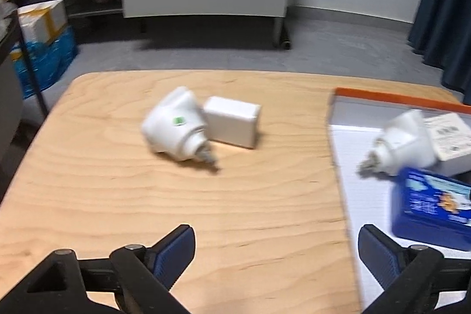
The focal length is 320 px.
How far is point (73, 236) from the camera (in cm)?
22.8
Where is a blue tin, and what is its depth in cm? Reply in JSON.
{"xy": [431, 209], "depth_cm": 24.5}
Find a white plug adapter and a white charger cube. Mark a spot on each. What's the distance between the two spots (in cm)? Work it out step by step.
White plug adapter: at (176, 125), depth ≈ 27.7 cm
White charger cube: at (233, 120), depth ≈ 30.3 cm
Gap across the image ≈ 4.8 cm
Depth gap = 30.3 − 27.7 = 2.6 cm
Total distance = √(gap across the image² + depth gap²) = √(4.8² + 2.6²) = 5.5 cm
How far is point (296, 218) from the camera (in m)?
0.271
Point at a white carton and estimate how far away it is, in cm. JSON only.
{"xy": [455, 142], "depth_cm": 29.8}
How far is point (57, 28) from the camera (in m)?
0.993
